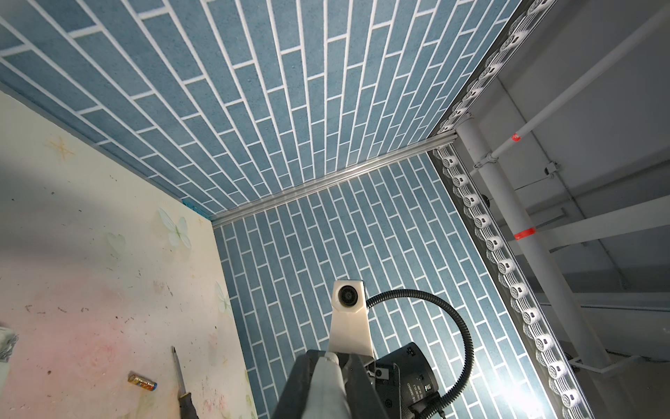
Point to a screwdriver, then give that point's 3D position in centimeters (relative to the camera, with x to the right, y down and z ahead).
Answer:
(180, 377), at (-25.4, 24.2, 41.0)

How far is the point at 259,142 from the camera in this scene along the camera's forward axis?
22.42 inches

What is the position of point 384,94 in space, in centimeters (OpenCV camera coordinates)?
(14.0, -30.3, 56.6)

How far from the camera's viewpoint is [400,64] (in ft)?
1.643

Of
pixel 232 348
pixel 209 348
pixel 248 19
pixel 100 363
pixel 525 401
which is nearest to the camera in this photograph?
pixel 100 363

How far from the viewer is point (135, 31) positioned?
0.301m

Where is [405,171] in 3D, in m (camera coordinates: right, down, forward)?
(0.298, -0.201, 0.881)

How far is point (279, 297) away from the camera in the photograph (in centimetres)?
79.2

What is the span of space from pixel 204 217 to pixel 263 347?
16.92 inches

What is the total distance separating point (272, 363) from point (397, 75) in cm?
81.9

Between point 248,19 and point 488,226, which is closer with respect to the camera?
point 248,19

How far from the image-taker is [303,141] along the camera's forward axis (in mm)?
626

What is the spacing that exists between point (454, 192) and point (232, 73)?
792 mm

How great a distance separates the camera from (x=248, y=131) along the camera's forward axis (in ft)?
1.713

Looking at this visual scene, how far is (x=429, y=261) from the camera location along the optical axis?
2.637ft

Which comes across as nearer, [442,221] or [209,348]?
[209,348]

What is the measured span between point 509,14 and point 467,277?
65.0cm

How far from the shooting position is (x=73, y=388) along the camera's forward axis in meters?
0.249
